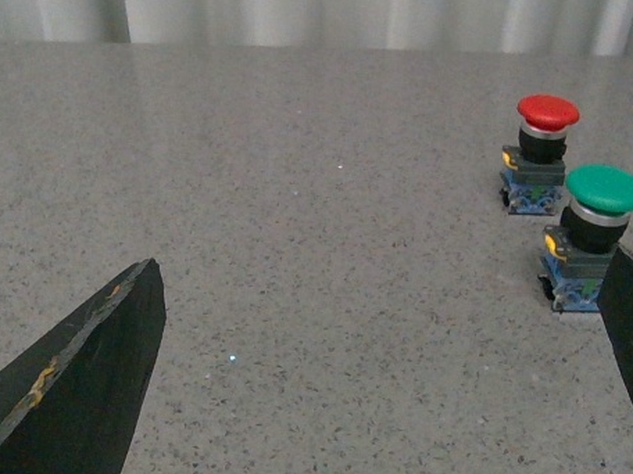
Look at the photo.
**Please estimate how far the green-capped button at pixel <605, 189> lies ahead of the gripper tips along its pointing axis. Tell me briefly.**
5.8 inches.

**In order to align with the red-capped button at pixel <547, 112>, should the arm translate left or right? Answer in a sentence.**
Pretty sure it's right.

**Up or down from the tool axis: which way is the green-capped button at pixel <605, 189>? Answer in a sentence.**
It's down in the gripper's frame.

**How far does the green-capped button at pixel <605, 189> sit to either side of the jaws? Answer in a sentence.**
It's 5.1 inches right.

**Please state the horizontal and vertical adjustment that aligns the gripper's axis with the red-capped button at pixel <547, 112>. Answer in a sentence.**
The gripper should go 5.2 inches right and 3.3 inches down.

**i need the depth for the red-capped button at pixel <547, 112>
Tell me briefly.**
Depth: 13.8 inches.

